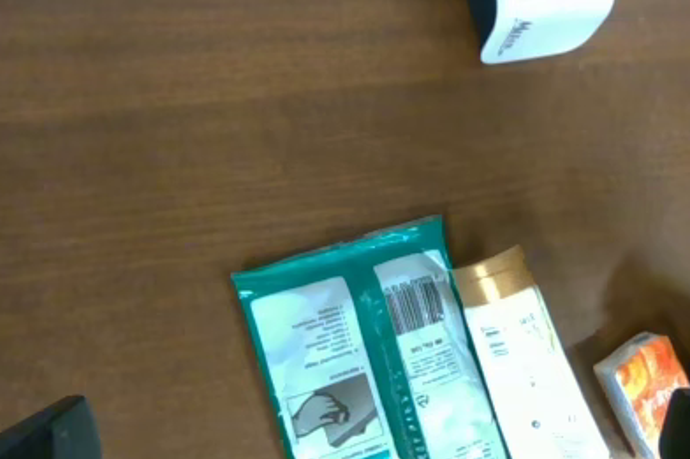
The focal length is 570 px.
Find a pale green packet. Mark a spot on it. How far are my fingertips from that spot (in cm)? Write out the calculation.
Where the fingertips would meet: pixel (379, 424), depth ≈ 9.5 cm
Pale green packet: pixel (391, 440), depth ≈ 35.2 cm
Ahead = object depth - fingertip depth = 35.2 - 9.5 = 25.7 cm
Right of the fingertips ≈ 0.5 cm
Down from the fingertips ≈ 10.1 cm
Straight-line distance = √(ahead² + right² + down²) = √(25.7² + 0.5² + 10.1²) = 27.6 cm
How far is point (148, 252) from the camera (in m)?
0.36
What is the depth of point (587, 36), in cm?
41.9
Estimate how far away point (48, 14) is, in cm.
36.6
